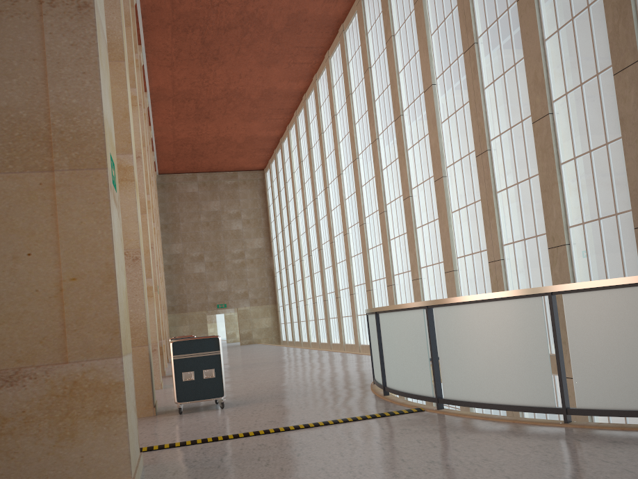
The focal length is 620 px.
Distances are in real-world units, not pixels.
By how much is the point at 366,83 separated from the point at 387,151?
4059 mm

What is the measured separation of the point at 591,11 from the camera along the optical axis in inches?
586

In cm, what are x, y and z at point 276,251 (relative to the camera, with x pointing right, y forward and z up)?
(-415, 5997, -117)

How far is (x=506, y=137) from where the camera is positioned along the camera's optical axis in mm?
18732

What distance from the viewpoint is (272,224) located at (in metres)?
60.9

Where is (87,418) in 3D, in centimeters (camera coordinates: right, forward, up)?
(-244, 641, -189)

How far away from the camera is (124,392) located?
6538mm

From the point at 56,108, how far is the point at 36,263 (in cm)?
170

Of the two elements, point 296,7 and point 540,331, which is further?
point 296,7

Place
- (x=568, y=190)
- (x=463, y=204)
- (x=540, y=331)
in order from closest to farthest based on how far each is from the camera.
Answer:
(x=540, y=331), (x=568, y=190), (x=463, y=204)

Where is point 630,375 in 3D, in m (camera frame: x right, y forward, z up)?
(3.67, 7.09, -1.60)

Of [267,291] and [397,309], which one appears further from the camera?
[267,291]

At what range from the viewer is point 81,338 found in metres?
6.52

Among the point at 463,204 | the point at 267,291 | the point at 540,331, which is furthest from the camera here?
the point at 267,291

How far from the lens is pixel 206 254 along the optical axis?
199 ft

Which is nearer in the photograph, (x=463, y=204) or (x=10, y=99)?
(x=10, y=99)

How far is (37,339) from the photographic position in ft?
21.2

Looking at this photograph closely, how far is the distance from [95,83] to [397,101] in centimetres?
2101

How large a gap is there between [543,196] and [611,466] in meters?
12.2

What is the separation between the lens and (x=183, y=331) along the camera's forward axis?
5890 centimetres

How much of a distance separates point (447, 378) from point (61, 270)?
582cm

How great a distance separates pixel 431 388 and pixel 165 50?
98.5 feet

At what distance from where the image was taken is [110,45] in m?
13.7
